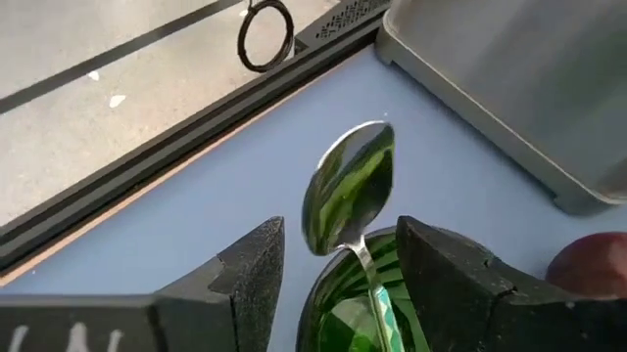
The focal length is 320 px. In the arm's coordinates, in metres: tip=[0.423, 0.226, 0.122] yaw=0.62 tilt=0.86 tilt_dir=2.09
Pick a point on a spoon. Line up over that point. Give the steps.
Spoon: pixel (349, 190)
Spot straight below the gripper: (311, 295)
Gap right in the picture ~ 0.001 m
Gap up in the picture ~ 0.014 m
Picture right, in the arm's axes = (cos(yaw), sin(yaw)) = (cos(0.62), sin(0.62)) = (0.814, 0.581)
Picture up, in the arm's axes = (-sin(yaw), cos(yaw)) = (-0.581, 0.814)
Move = gap right * picture right + gap up * picture up = 0.001 * (0.814, 0.581) + 0.014 * (-0.581, 0.814) = (-0.007, 0.012) m
Goal = tip + move = (0.423, 0.226) + (-0.007, 0.012) = (0.416, 0.238) m
Distance to move = sqrt((-0.007)**2 + 0.012**2) = 0.014 m
Lined up to begin with (within 0.02 m)? 0.014 < 0.02, so yes
